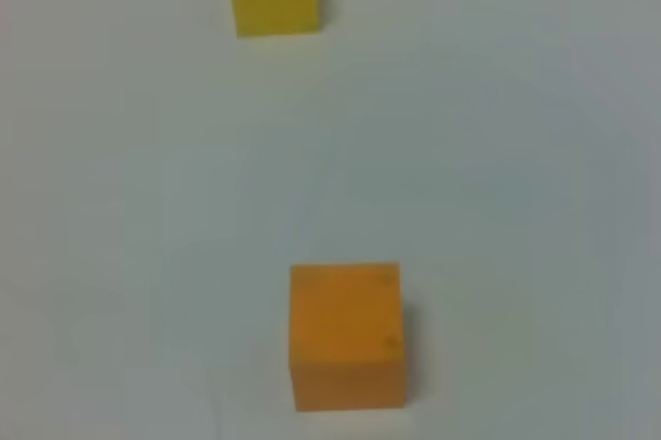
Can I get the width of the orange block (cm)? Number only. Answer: 4.0
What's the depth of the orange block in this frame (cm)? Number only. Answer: 37.5
